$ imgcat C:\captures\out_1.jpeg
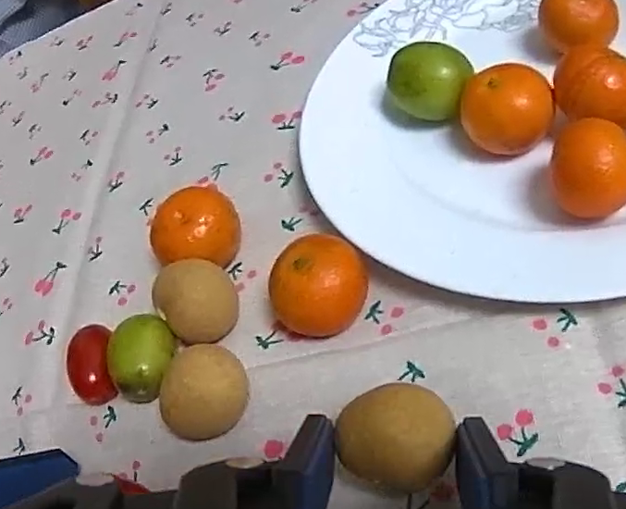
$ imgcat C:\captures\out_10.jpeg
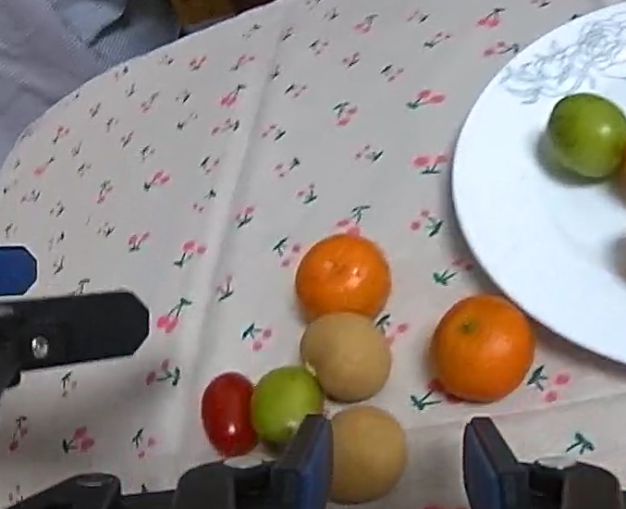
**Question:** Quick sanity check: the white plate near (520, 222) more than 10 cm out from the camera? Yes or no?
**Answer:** Yes.

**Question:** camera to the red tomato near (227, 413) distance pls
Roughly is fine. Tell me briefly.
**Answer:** The red tomato near (227, 413) sits about 22 cm away.

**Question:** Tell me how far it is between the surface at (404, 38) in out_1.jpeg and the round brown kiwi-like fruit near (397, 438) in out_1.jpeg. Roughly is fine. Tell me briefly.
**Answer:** The distance is about 20 cm.

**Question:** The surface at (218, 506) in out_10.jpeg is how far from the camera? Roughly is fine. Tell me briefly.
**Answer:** Maybe 8 cm.

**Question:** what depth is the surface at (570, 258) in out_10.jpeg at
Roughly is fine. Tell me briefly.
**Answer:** 21 cm, roughly.

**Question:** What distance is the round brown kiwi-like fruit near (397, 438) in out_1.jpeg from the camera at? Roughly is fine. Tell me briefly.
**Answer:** I'd estimate 14 cm.

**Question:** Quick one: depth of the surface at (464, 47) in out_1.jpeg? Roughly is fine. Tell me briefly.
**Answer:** Around 27 cm.

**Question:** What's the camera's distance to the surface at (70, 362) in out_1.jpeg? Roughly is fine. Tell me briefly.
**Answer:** Depth: 23 cm.

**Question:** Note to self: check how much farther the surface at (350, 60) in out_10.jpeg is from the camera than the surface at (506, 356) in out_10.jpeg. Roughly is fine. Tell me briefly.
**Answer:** The surface at (350, 60) in out_10.jpeg is farther by 17 cm.

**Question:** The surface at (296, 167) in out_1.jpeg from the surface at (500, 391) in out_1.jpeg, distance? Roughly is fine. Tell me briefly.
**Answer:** Somewhere around 13 cm.

